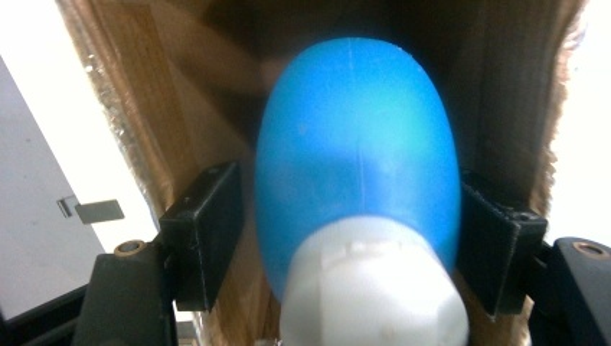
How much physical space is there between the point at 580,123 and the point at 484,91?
7.80 inches

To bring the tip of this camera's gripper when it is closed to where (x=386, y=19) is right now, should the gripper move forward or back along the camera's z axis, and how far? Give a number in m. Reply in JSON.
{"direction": "forward", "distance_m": 0.082}

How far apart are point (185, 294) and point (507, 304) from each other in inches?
2.88

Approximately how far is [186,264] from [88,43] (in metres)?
0.049

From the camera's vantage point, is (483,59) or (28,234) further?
(28,234)

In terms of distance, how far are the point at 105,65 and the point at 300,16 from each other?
161 mm

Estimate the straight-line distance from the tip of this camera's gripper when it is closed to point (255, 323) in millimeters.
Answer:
65

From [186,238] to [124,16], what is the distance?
0.053 m

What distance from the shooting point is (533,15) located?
67mm

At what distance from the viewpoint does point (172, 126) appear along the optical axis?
8.7 centimetres

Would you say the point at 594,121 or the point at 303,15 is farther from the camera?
the point at 594,121

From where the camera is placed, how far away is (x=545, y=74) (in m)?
0.066

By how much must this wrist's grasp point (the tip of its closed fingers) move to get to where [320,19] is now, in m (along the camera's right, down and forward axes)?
(0.000, -0.106, 0.087)

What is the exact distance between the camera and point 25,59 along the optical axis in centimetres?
24.2

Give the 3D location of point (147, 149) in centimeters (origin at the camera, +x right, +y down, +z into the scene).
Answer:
(-3.8, -0.6, 7.6)

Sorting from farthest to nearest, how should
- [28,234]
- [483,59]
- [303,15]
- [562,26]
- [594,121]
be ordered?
[28,234]
[594,121]
[303,15]
[483,59]
[562,26]

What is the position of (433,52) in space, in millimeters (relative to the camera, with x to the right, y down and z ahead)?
(43, -41, 106)

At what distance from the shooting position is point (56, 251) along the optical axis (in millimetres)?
1131

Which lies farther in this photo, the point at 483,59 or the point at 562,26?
the point at 483,59

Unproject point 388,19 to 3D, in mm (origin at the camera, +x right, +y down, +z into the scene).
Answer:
(52, -96, 195)

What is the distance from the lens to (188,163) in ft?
0.261

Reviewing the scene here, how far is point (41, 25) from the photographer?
0.230 meters

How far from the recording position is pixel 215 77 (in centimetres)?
12.4

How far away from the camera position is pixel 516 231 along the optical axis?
0.205ft

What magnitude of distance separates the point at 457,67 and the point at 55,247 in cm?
143.1

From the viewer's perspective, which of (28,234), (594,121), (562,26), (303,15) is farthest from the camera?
(28,234)

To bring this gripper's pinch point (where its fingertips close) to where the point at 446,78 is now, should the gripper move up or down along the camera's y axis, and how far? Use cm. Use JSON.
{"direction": "up", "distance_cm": 3.8}
